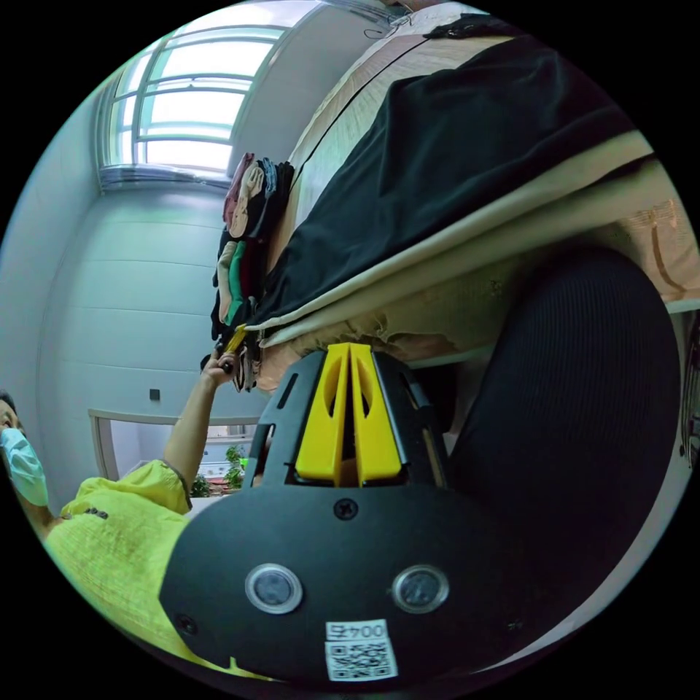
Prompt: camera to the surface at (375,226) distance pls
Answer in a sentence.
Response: The surface at (375,226) sits 23.4 centimeters from the camera.

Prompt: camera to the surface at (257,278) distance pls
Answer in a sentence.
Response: The surface at (257,278) sits 110.9 centimeters from the camera.

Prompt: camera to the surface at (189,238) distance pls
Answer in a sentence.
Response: The surface at (189,238) sits 190.3 centimeters from the camera.

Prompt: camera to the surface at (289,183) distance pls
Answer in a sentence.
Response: The surface at (289,183) sits 89.3 centimeters from the camera.

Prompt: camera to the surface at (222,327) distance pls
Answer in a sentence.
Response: The surface at (222,327) sits 136.6 centimeters from the camera.

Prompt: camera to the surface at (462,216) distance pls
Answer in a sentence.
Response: The surface at (462,216) sits 12.3 centimeters from the camera.

